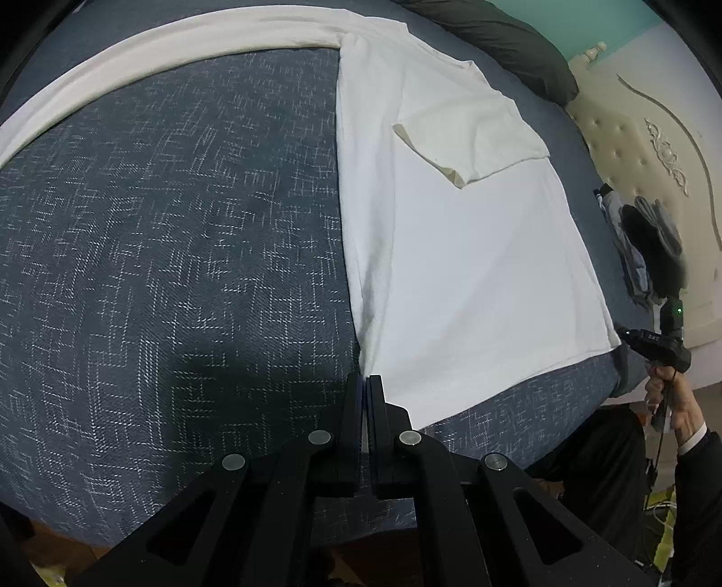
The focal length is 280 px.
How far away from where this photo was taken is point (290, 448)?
67 mm

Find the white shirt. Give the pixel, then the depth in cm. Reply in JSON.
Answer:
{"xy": [474, 252], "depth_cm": 21.4}

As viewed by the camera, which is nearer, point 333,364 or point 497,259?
point 333,364

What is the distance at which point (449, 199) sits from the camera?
221mm

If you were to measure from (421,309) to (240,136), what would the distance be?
174 millimetres

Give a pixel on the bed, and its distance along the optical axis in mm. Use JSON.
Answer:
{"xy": [158, 249], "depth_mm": 110}

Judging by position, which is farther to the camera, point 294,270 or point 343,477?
point 294,270

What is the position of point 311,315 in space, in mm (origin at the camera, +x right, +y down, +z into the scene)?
(-27, 4, 144)

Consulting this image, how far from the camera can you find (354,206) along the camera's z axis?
0.174m

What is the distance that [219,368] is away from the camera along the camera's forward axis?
112 mm

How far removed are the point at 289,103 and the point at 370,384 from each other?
8.83 inches

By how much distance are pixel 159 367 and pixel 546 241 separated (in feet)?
1.286

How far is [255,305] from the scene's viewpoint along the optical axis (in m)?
0.130

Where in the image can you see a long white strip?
(158, 62)

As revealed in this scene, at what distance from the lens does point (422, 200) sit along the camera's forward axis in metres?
0.204

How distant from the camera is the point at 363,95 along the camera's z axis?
0.211 meters

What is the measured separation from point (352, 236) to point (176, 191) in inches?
4.41

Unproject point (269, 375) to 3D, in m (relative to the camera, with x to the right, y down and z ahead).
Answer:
(-0.044, 0.032, 0.124)

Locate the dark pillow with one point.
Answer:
(505, 40)

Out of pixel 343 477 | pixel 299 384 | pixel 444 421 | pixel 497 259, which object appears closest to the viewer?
pixel 343 477

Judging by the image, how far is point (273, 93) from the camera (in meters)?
0.175
